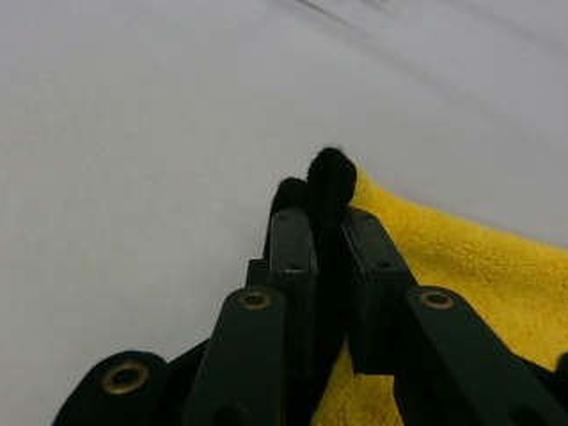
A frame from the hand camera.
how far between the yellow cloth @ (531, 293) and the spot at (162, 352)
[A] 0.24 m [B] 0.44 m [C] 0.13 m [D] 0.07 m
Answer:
[C] 0.13 m
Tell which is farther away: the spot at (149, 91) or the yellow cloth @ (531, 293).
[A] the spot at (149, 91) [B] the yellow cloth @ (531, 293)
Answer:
[A] the spot at (149, 91)
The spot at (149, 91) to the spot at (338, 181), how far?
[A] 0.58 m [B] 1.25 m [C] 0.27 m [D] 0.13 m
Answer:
[D] 0.13 m
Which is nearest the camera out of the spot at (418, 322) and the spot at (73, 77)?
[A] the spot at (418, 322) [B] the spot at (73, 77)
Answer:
[A] the spot at (418, 322)
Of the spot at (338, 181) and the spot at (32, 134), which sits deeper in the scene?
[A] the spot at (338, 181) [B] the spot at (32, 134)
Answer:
[B] the spot at (32, 134)
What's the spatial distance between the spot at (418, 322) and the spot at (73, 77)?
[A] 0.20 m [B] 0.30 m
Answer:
[A] 0.20 m
